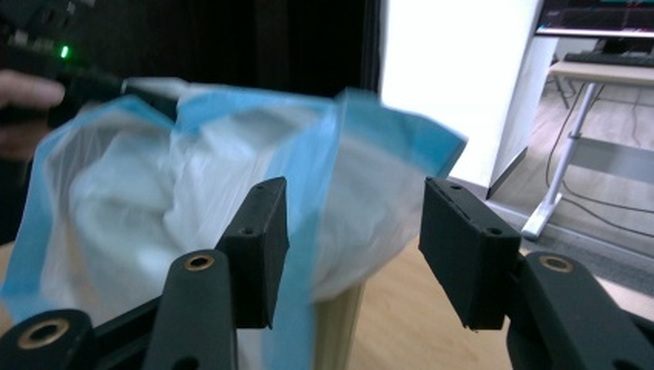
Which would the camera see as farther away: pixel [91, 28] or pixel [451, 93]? pixel [451, 93]
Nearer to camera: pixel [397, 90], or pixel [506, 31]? pixel [506, 31]
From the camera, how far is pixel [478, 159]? 176 cm
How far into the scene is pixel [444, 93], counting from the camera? 173 cm
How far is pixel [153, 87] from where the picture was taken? 26 cm
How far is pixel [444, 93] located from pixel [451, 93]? 3 cm
